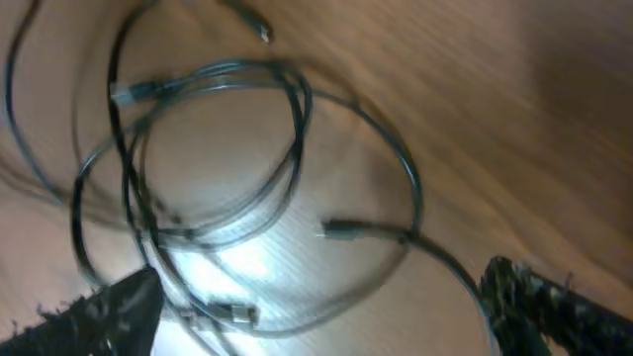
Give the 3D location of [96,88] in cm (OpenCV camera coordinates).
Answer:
(-17.0, -6.9, 24.8)

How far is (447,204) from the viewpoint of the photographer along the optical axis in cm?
21.5

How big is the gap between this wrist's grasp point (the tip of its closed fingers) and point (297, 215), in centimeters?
13.3

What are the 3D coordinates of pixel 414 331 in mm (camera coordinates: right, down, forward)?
(69, 105, 217)

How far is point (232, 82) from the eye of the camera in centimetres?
23.4

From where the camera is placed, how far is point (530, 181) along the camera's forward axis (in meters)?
0.208

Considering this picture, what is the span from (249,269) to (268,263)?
0.048 feet

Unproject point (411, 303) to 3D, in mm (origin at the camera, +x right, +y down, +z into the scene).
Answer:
(67, 86, 217)

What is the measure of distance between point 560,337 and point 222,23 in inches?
9.99

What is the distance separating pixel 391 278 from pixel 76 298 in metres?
0.243

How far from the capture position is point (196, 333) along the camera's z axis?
237 mm

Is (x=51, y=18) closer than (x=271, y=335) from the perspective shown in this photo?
No

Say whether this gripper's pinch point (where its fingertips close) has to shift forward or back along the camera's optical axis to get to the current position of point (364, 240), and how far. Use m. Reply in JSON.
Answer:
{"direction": "forward", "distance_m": 0.127}

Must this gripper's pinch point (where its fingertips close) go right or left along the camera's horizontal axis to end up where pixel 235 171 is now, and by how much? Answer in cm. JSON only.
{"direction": "left", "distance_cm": 5.6}

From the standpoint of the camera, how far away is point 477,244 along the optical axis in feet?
0.695

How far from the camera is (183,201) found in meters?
0.239

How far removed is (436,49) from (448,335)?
19.3 cm

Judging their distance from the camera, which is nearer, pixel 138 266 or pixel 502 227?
pixel 502 227

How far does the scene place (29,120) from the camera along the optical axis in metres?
0.256

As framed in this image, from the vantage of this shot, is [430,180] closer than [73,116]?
Yes

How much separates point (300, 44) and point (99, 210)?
0.199m

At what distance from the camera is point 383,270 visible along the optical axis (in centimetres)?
22.0

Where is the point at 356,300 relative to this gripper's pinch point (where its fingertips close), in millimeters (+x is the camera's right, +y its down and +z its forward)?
(30, 51, 127)

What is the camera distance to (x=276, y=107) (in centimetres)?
23.0

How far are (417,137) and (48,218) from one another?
0.290 metres
